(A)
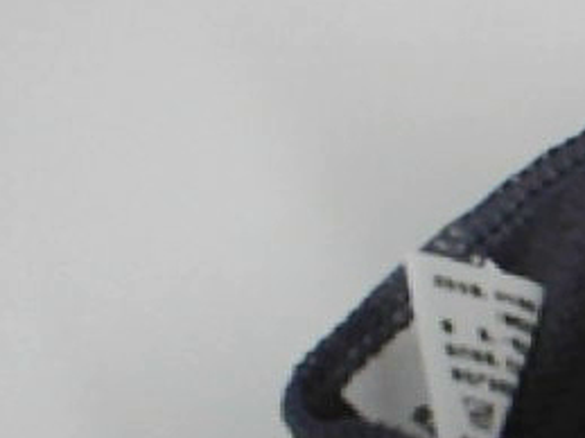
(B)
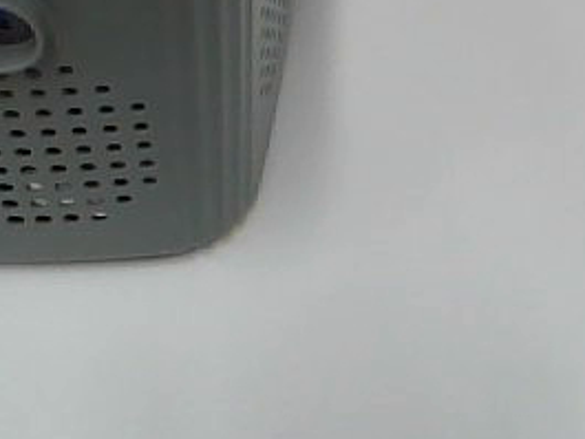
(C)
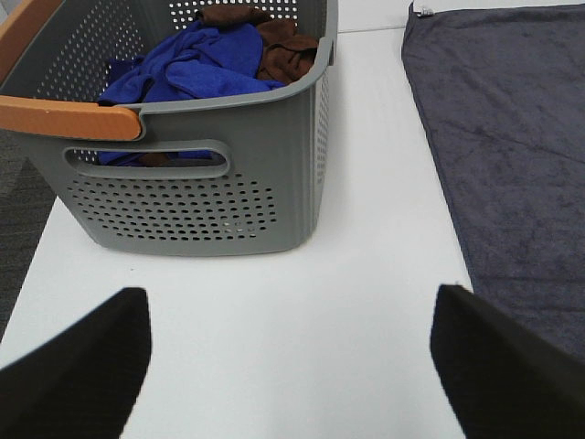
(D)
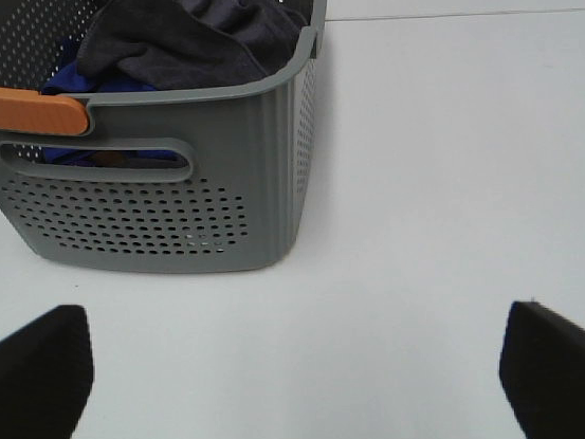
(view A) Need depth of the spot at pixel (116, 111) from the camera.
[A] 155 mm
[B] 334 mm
[B]
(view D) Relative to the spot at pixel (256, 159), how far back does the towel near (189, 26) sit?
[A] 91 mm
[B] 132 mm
[B]
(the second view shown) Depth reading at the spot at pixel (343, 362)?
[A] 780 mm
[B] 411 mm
[B]
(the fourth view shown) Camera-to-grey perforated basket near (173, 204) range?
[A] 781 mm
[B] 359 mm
[B]
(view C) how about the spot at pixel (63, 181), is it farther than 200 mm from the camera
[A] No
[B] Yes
[B]
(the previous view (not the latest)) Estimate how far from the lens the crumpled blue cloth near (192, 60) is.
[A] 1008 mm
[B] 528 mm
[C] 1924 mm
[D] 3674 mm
[B]
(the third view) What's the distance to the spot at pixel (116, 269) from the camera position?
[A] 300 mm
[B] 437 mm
[B]
